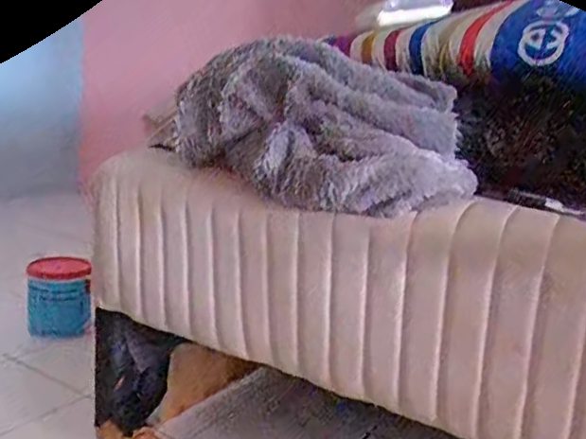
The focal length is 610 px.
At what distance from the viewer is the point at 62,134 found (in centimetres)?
200.8

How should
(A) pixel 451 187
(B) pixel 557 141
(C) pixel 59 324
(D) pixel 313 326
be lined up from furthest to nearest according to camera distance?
(C) pixel 59 324, (B) pixel 557 141, (D) pixel 313 326, (A) pixel 451 187

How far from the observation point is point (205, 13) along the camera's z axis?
5.234 ft

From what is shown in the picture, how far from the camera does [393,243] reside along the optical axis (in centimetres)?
78.3

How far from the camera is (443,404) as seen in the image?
0.787 meters

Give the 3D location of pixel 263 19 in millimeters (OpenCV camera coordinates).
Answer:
(-75, -510, 1561)

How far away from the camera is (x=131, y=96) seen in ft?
5.965

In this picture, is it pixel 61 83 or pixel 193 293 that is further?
pixel 61 83

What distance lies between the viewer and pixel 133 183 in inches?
40.32

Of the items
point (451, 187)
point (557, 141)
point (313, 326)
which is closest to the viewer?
point (451, 187)

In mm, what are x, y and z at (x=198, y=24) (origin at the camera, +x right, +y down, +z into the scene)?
(-250, -516, 1619)

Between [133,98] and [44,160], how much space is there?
426 millimetres

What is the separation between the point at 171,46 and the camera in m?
1.669

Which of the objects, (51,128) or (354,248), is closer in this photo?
(354,248)

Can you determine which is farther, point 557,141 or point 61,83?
point 61,83

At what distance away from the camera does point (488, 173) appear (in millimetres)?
1209

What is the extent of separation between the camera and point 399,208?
77.5cm

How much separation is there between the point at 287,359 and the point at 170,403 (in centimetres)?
56.2

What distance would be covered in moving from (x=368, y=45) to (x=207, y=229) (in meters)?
0.396

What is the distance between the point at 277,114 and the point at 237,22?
2.696 ft

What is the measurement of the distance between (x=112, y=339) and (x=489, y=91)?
2.723ft

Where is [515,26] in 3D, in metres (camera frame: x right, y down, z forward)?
(0.327, -0.283, 0.901)

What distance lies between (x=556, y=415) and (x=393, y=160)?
359 mm
